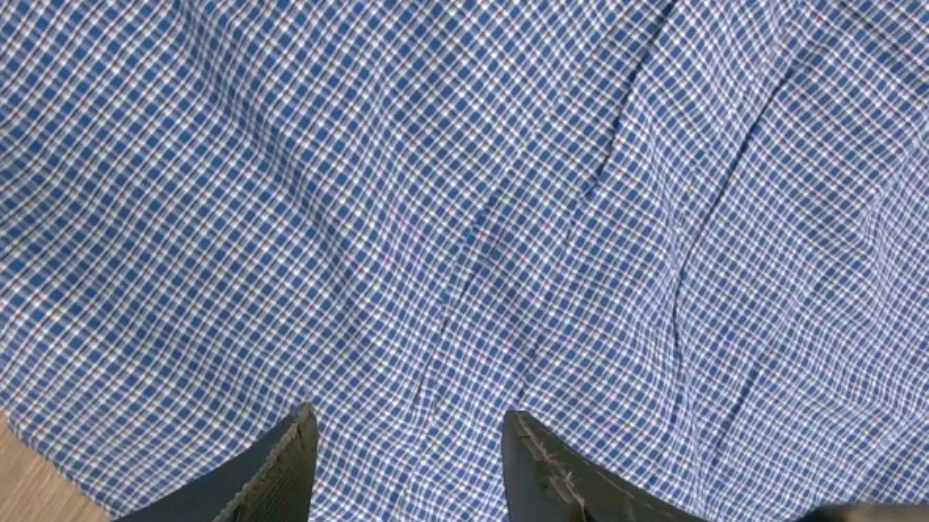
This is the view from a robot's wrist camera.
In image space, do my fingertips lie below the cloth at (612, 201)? Yes.
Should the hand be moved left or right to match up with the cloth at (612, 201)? Right.
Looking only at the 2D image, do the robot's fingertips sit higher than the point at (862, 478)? Yes.
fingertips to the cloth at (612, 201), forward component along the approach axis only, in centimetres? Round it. 14 cm.
